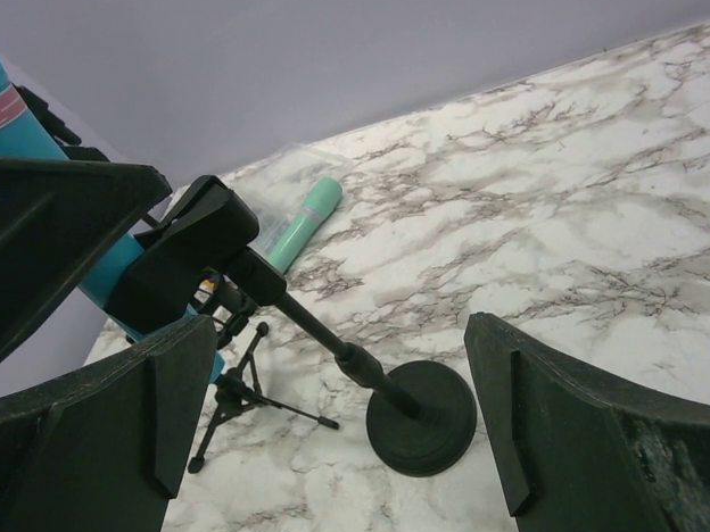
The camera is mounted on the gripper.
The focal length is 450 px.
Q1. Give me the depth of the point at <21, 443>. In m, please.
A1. ~0.064 m

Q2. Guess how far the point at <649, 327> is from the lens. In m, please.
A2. ~0.380 m

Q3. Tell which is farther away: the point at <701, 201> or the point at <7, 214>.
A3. the point at <701, 201>

